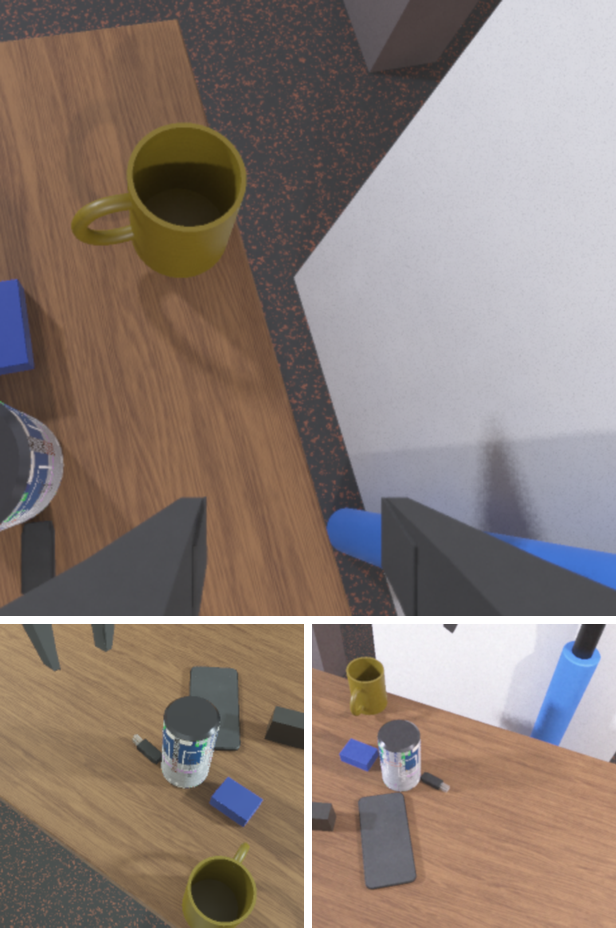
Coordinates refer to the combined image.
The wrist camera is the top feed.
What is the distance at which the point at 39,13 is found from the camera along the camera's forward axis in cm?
146.4

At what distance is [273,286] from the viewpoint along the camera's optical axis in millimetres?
1434

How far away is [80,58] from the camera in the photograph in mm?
447

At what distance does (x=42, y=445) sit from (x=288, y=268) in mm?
1165

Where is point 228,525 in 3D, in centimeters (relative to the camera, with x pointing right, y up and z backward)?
(-5.1, -13.8, -39.1)

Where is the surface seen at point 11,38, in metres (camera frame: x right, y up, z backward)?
(-0.713, 0.648, -1.429)

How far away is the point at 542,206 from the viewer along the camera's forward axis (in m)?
0.639

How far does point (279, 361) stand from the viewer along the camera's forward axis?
4.567 feet

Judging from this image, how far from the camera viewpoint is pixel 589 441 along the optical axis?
2.152 feet

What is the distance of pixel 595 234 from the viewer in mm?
586

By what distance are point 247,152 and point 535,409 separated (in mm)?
1007

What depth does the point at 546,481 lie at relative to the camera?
737 millimetres
